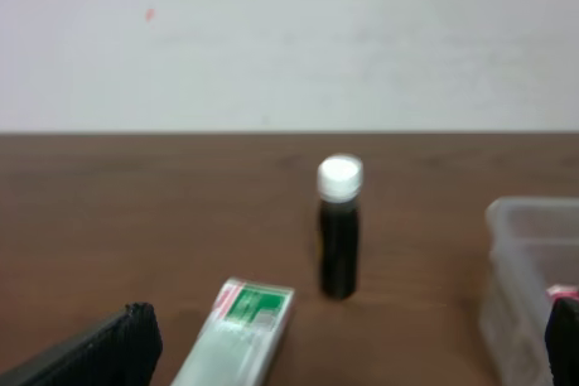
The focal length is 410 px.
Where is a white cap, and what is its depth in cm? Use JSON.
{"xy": [342, 167], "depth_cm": 29.6}
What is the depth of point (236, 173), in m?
0.515
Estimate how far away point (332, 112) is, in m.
0.614
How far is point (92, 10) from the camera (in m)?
0.520
